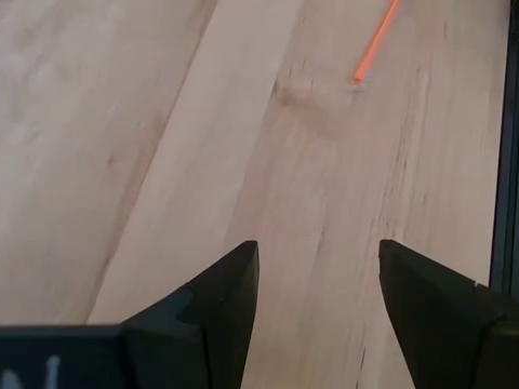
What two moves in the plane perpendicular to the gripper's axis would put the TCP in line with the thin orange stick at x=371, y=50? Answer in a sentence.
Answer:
To line the gripper up with the thin orange stick at x=371, y=50 in its own frame, it should move 41 mm right and 68 mm up.
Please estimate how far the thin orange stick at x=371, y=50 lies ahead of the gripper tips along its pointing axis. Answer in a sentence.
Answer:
Projected onto the approach axis, the distance from the fingertips to the thin orange stick at x=371, y=50 comes to 145 mm.
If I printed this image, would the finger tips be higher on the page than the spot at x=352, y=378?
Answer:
Yes.
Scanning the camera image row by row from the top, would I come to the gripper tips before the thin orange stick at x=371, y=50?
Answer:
No.
